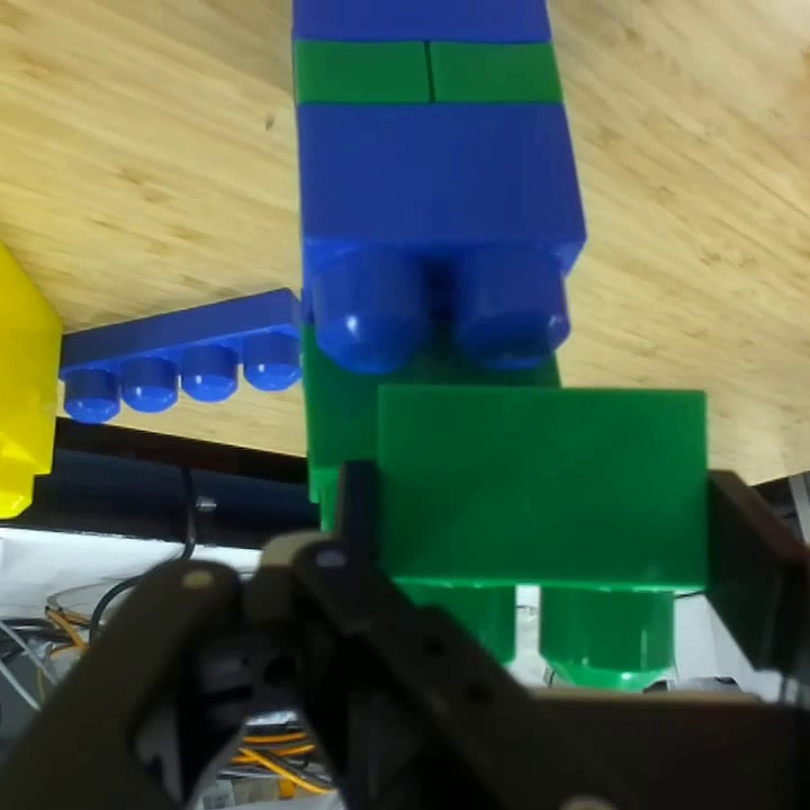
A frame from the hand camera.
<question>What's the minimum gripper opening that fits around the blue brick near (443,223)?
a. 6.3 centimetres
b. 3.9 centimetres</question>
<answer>a.</answer>
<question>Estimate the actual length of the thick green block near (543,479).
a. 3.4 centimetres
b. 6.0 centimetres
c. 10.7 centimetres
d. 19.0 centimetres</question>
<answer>b.</answer>
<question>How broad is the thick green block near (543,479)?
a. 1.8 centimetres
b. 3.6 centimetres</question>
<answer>b.</answer>
